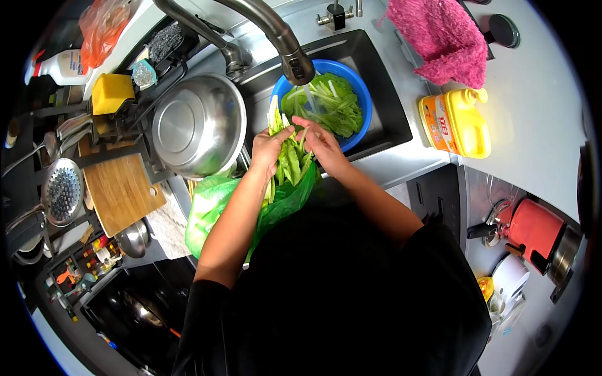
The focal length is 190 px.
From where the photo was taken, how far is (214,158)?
484 mm

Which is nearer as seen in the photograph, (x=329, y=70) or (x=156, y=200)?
(x=156, y=200)

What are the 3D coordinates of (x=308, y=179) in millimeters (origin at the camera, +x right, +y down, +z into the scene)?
(24, -26, 464)

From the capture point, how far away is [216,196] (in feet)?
1.518

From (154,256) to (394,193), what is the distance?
159.3cm

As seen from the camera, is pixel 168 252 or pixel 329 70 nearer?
pixel 329 70

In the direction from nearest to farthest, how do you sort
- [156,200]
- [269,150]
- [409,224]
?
[409,224] → [269,150] → [156,200]

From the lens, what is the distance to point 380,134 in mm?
640

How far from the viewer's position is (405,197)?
1.312 meters

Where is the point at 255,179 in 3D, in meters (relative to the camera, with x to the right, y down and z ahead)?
(-0.086, -0.021, 0.382)

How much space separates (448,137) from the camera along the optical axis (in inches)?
12.86

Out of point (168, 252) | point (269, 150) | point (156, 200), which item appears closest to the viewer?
point (269, 150)

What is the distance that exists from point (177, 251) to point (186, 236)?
0.788ft

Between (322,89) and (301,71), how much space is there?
39.7 centimetres

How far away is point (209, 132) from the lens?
16.48 inches

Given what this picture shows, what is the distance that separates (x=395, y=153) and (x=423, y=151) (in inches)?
3.92

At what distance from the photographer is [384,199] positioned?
0.370 meters

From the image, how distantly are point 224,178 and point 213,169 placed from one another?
2.22 inches

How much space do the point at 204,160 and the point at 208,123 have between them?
0.101 m

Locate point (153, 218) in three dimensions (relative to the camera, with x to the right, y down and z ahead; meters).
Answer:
(-0.601, 0.118, 0.631)

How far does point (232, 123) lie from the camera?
0.499 meters

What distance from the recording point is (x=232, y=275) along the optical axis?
31.8 centimetres
